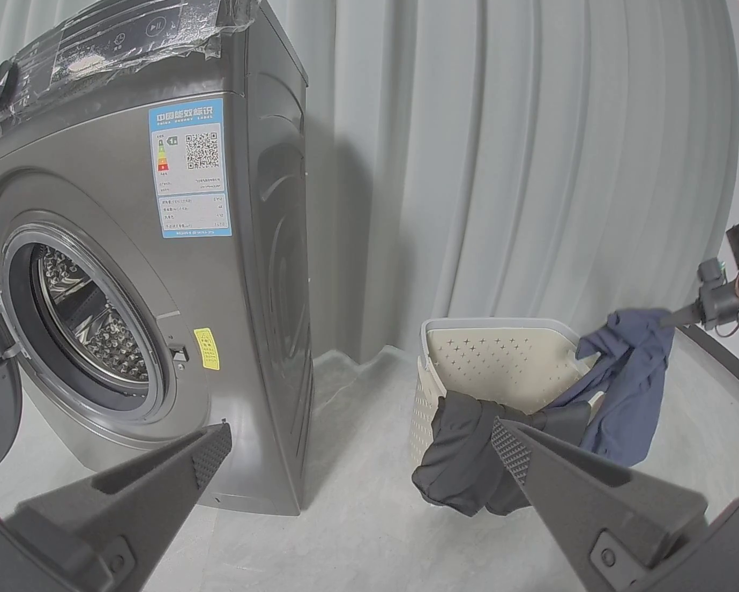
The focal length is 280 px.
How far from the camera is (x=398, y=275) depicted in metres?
0.908

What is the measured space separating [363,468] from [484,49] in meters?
1.140

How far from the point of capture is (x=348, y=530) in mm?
484

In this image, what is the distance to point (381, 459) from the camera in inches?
25.68

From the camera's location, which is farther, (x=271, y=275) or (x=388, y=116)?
(x=388, y=116)

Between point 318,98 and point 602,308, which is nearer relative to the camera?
point 318,98

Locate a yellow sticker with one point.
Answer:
[206, 347]

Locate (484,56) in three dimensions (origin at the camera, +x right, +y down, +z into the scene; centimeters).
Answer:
(32.2, -65.0, 57.6)

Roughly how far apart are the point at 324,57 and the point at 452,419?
2.742 feet

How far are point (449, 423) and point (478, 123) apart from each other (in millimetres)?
747

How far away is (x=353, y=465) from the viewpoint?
0.631 m

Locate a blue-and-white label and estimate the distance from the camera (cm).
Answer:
(188,169), 18.2 cm

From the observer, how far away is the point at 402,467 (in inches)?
24.87

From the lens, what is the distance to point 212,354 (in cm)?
26.7

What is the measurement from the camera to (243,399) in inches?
11.82

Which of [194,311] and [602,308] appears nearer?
[194,311]

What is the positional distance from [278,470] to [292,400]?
11.9 centimetres

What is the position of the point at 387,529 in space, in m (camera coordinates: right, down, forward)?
(0.044, 0.500, 0.490)

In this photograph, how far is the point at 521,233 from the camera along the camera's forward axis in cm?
86.1
